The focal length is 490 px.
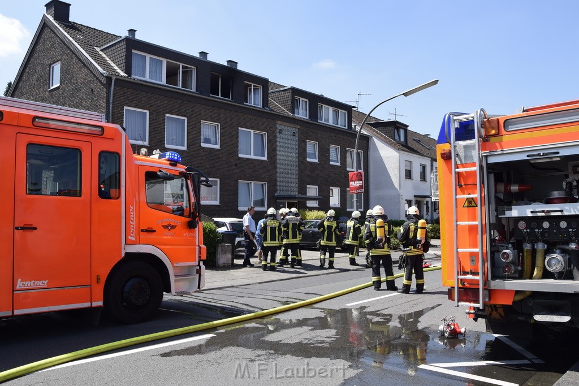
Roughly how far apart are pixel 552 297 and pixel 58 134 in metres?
6.14

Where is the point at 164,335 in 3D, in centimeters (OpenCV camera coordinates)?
(-163, 186, 635)

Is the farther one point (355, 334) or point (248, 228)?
point (248, 228)

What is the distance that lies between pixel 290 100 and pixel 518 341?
2317 cm

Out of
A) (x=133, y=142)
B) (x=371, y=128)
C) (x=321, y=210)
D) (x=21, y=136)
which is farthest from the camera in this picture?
(x=371, y=128)

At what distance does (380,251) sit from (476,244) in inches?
203

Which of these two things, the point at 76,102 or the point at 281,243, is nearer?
the point at 281,243

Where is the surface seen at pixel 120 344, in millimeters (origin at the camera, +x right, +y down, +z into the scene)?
(-2030, 1817, 5867)

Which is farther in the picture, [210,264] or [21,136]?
[210,264]

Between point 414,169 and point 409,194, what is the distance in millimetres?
2101

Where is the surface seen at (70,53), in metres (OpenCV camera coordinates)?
(-9.49, -6.05, 21.20)

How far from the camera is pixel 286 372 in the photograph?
4996 mm

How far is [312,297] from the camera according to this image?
9.65 m

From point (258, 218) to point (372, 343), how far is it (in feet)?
61.4

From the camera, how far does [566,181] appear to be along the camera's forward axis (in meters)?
5.62

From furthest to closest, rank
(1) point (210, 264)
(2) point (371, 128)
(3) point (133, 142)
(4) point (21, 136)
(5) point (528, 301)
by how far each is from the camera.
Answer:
(2) point (371, 128), (3) point (133, 142), (1) point (210, 264), (4) point (21, 136), (5) point (528, 301)

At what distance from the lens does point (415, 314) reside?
7.90 meters

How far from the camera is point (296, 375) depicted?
4.89 meters

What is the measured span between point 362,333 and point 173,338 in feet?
8.26

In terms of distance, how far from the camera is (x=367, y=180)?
1334 inches

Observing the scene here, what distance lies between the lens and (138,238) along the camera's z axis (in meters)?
7.21

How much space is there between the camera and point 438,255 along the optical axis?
19.8 m

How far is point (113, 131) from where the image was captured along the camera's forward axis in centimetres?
698
